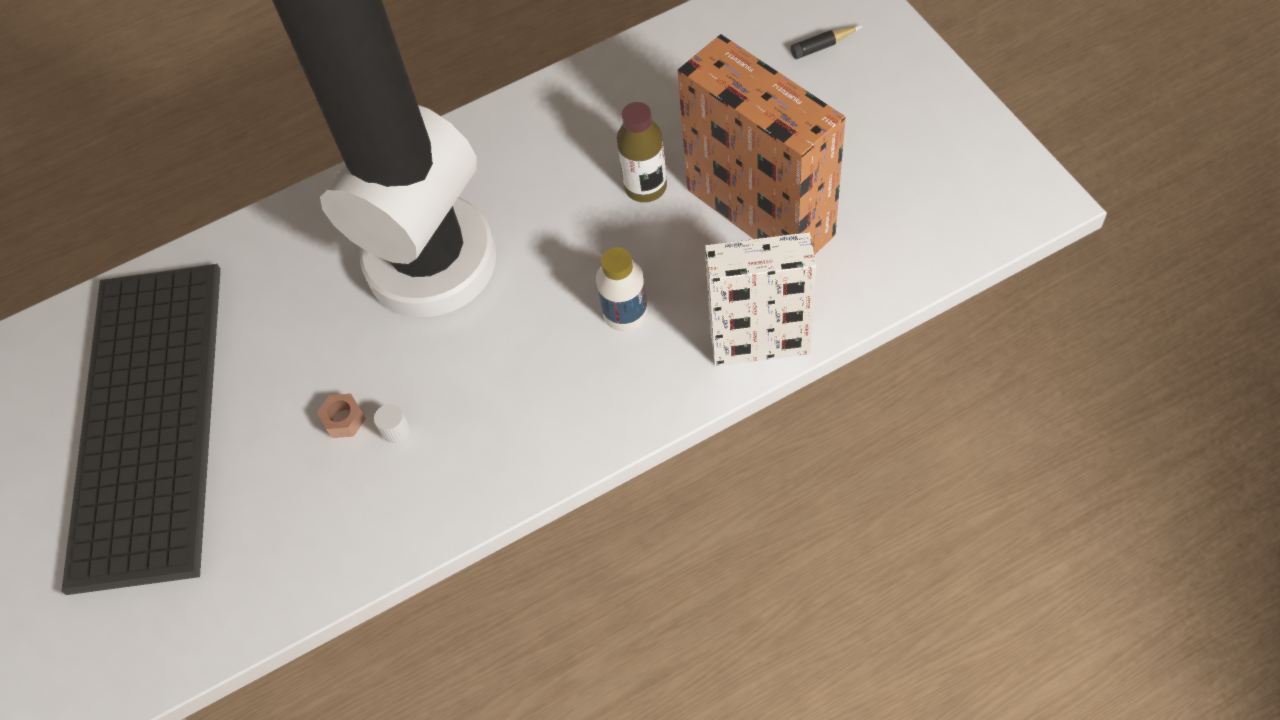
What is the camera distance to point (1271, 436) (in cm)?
194.0

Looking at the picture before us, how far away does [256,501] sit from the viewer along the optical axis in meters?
1.258

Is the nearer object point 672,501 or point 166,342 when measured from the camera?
point 166,342

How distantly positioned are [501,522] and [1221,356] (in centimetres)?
132.1

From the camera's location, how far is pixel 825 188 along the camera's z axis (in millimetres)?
1259

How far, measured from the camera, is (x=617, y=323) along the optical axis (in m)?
1.307

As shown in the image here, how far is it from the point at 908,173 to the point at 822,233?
14.0cm

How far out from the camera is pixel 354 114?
1.109 meters

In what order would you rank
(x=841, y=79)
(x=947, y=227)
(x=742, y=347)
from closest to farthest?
1. (x=742, y=347)
2. (x=947, y=227)
3. (x=841, y=79)

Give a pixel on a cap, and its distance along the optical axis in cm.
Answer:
(391, 423), 125.4 cm

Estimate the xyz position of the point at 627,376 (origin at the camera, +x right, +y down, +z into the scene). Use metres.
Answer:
(-0.013, 0.017, 1.293)

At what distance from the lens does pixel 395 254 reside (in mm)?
1259

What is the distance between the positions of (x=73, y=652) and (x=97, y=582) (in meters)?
0.067

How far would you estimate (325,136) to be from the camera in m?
2.393

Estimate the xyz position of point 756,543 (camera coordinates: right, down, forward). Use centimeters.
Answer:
(17.5, 27.6, 192.3)

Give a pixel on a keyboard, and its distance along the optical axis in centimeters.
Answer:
(145, 432), 128.8 centimeters

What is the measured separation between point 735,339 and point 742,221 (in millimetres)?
165

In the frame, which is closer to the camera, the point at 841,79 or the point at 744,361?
the point at 744,361

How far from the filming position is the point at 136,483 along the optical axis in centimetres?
126.3
